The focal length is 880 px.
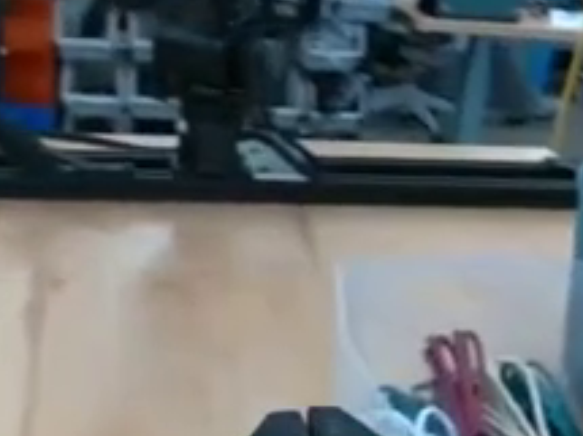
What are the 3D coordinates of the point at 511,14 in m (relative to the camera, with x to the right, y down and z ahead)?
(0.545, -0.507, 2.307)

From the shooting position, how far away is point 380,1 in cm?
224.0

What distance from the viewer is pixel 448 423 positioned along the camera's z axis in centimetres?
41.4

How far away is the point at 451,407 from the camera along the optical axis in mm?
426

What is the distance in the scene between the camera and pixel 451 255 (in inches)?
27.08

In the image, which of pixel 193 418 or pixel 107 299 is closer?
pixel 193 418

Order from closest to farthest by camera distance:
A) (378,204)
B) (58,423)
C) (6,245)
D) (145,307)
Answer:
1. (58,423)
2. (145,307)
3. (6,245)
4. (378,204)

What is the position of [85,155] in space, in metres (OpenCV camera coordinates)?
(-0.181, -0.053, 0.756)

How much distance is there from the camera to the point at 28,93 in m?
2.51

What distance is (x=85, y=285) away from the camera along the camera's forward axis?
1.931 feet

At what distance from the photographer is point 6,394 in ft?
1.50

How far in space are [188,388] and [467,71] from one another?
233.7cm

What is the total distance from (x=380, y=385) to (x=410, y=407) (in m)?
0.05

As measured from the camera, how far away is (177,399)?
18.39 inches

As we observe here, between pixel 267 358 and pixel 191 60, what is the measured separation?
0.892 ft

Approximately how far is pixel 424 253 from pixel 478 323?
0.385 feet

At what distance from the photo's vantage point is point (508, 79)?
299.1 centimetres

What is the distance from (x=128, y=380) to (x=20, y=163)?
0.28m

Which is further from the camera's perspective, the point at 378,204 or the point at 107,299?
the point at 378,204

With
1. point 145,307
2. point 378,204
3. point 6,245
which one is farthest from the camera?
point 378,204

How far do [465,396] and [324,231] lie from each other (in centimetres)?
30.4

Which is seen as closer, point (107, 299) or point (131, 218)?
point (107, 299)

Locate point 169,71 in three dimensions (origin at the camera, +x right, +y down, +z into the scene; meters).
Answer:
(-0.097, -0.113, 0.690)
